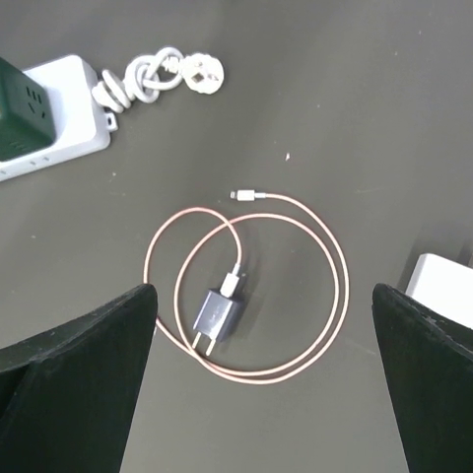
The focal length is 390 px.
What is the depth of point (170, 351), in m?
0.32
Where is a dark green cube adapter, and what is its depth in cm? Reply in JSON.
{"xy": [5, 115], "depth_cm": 27.0}
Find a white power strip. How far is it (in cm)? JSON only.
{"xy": [84, 125], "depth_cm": 32.3}
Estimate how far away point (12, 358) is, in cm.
7.7
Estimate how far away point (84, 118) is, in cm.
32.4
